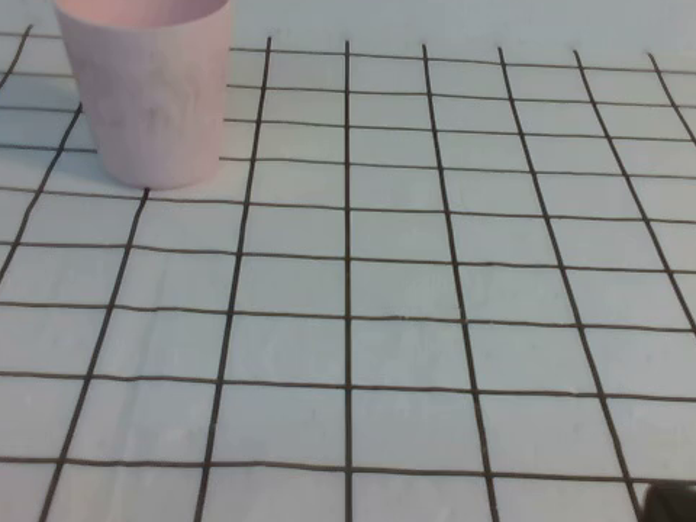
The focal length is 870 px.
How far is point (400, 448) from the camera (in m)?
0.285
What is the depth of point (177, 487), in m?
0.270
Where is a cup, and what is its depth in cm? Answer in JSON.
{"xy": [144, 74], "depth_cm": 34.2}
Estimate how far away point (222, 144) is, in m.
0.407
